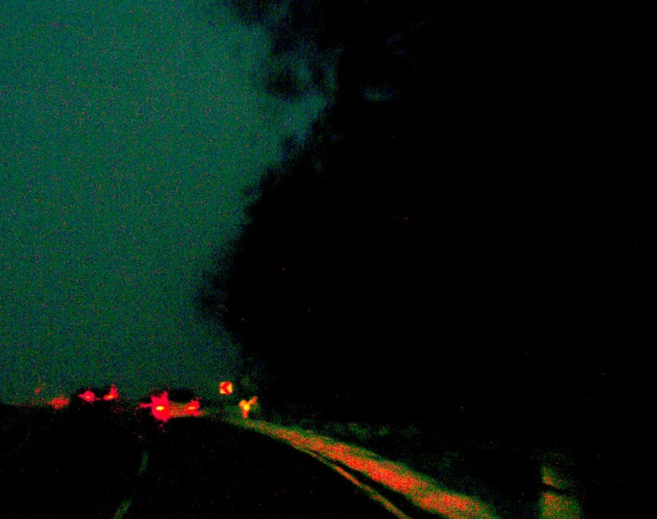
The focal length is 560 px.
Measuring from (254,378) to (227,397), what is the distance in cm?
146

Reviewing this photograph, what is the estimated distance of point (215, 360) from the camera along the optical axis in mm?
24123

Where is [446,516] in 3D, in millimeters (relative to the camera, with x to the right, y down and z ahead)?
(1282, 2678, 5693)

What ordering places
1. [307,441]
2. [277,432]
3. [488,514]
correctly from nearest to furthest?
[488,514] → [307,441] → [277,432]

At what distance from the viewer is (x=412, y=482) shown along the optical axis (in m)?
7.33

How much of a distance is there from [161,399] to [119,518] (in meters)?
14.4

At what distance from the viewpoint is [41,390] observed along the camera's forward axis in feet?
143

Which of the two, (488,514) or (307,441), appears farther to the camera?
(307,441)

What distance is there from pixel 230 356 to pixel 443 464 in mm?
15082

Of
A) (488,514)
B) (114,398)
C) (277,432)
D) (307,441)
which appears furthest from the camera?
(114,398)

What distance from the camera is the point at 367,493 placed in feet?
23.8

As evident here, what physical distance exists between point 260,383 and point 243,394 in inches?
147

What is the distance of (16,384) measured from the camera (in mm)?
42913

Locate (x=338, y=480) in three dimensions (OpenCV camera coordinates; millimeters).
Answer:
(187, 3249, 8062)

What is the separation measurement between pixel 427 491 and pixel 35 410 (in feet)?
148

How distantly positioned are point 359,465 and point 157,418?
12.5m

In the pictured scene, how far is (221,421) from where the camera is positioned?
20832 millimetres

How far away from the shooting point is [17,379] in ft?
140

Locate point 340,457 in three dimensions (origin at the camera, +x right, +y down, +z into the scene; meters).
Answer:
(0.25, 3.59, 10.04)

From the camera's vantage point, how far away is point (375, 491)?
23.4ft

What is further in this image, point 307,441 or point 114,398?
point 114,398

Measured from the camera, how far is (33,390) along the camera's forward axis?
4342 centimetres
